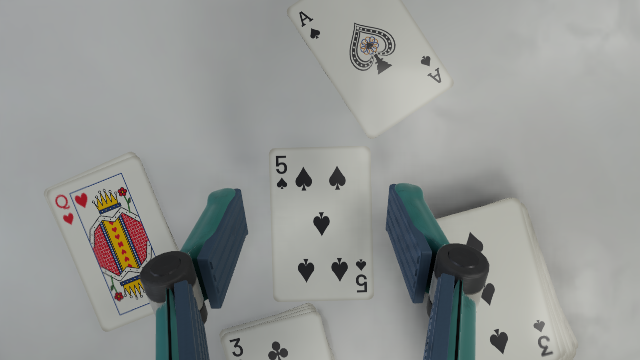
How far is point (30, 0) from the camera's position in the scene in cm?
18.1

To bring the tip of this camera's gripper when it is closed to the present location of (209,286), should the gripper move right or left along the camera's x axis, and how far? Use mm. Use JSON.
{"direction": "left", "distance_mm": 35}

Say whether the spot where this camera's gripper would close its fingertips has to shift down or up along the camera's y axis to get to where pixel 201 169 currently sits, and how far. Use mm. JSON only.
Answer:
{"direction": "up", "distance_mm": 24}

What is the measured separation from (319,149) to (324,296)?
84 mm

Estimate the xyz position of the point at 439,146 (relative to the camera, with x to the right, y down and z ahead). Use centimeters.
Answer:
(6.8, -1.9, 18.1)

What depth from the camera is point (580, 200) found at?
18.2 centimetres

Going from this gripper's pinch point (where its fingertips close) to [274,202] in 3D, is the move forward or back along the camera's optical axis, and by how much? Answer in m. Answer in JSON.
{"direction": "forward", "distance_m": 0.047}

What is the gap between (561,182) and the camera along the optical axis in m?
0.181

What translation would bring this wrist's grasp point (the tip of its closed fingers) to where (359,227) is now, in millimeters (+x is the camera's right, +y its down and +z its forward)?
(24, 9, 47)

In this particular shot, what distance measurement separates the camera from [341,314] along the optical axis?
0.603 ft

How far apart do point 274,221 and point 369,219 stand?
0.054m

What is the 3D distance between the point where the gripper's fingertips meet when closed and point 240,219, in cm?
3.2

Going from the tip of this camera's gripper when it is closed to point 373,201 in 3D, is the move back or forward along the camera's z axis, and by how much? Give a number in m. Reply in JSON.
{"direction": "forward", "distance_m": 0.047}

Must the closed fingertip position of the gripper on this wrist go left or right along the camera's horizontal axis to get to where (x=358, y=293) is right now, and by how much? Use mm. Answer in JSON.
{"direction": "right", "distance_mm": 24}

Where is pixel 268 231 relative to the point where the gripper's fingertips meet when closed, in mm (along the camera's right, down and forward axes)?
(-28, 11, 48)

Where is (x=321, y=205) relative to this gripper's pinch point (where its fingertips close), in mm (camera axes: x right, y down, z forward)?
(3, -4, 47)

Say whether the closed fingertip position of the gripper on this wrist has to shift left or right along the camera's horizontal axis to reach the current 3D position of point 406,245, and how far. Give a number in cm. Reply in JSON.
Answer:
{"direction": "right", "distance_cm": 3.3}

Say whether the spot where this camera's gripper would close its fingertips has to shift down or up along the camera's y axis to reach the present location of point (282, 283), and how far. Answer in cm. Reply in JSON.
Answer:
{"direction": "down", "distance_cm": 4.1}

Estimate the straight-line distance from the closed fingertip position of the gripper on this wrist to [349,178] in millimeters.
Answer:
53

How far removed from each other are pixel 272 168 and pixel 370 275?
8.3cm
